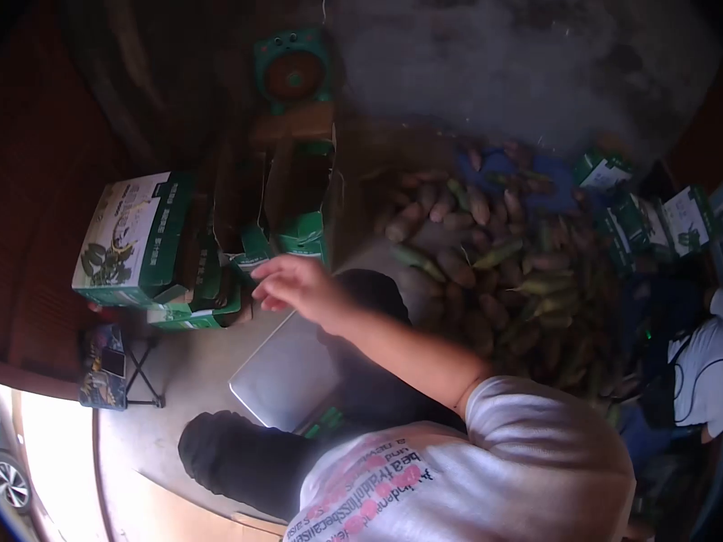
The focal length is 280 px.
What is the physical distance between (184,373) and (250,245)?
0.534 meters

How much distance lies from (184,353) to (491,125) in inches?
69.56

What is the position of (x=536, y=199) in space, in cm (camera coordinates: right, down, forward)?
(83.7, -34.4, 110.9)

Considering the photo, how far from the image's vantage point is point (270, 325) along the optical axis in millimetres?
871

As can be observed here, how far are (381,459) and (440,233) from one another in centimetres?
84.6

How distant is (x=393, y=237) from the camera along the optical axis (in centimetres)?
94.8

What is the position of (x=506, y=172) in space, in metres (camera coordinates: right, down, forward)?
(0.697, -0.474, 1.154)

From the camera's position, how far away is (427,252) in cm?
93.6

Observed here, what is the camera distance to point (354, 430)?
2.229ft

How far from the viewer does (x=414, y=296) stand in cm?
83.0

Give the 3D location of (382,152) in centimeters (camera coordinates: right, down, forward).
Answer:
(9.3, -53.0, 116.4)

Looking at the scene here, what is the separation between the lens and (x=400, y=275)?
86.6cm

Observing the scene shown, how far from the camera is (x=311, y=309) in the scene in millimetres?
300

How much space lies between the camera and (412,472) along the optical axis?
20.1cm

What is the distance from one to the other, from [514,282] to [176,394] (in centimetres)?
121.2

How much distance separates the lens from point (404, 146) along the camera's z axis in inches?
46.73
